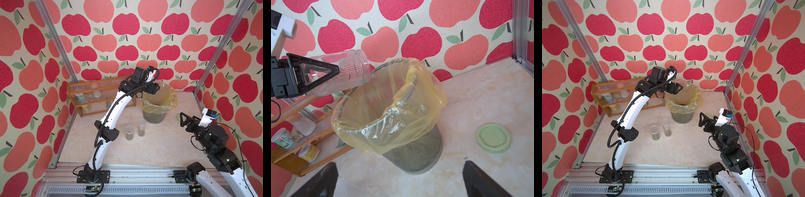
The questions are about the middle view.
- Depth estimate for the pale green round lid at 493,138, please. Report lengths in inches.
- Close to 15.2 inches.
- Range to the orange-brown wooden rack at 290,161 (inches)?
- Close to 25.2 inches.
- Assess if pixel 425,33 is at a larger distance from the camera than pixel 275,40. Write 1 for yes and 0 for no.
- 1
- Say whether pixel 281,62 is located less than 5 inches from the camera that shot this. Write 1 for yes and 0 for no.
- 0
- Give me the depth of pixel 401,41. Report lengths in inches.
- Pixel 401,41 sits about 23.4 inches away.
